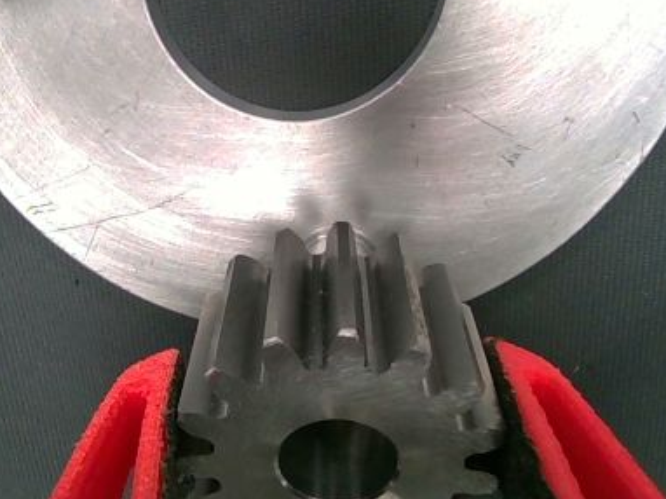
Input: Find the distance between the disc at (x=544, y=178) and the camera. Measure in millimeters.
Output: ~119 millimeters.
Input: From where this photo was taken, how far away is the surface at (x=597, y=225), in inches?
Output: ~5 inches.
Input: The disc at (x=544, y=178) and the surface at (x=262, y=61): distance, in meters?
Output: ~0.05 meters.
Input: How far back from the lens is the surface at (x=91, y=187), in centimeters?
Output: ~12 centimeters.
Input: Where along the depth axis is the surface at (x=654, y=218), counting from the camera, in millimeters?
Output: ~131 millimeters.
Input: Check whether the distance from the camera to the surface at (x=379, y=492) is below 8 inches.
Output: Yes.
